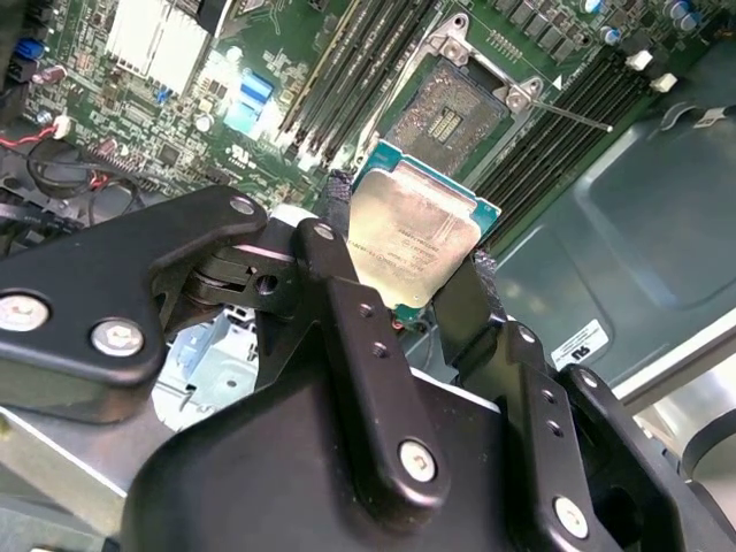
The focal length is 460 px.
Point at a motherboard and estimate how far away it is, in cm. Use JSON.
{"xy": [257, 97], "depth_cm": 26.3}
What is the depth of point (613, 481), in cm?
9.4
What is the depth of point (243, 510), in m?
0.052
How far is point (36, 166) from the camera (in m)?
0.283
